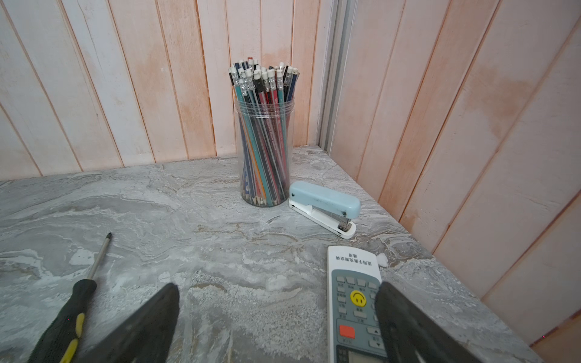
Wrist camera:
Aiming the tool tip at the remote at (355, 301) without moving forward requires 76 millimeters to the right and 96 millimeters down.
For the fingertips to be even with the remote at (355, 301), the arm must advance 59 millimeters.
